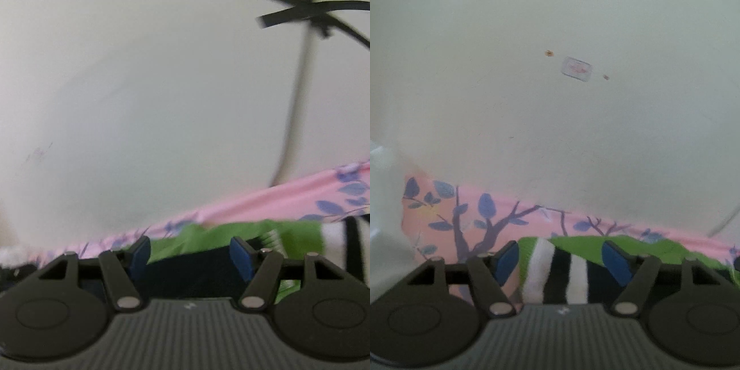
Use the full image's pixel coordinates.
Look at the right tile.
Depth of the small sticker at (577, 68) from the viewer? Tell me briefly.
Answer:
Approximately 0.258 m.
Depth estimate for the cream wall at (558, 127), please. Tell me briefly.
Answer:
Roughly 0.294 m.
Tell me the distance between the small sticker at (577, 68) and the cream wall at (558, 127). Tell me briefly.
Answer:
About 0.090 m, straight-line.
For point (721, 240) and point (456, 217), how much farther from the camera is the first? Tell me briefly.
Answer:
Depth difference is 0.107 m.
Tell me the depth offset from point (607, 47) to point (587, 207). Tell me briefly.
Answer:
0.103 m behind.
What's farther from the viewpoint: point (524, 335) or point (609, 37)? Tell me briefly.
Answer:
Point (609, 37) sits farther back.
